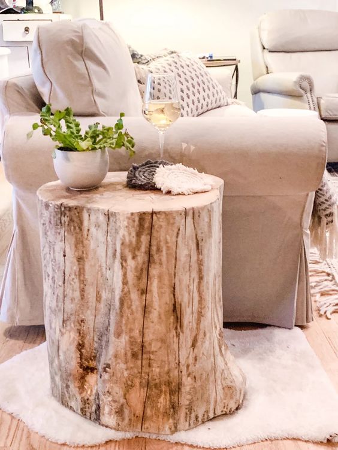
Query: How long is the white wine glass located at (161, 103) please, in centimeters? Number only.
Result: 19
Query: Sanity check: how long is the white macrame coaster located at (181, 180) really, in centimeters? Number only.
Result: 13
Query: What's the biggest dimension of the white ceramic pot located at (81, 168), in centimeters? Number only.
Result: 12
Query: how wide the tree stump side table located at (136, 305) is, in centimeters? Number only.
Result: 39
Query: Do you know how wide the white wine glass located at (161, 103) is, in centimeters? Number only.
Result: 8
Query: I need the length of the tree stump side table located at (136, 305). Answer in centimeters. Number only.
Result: 58
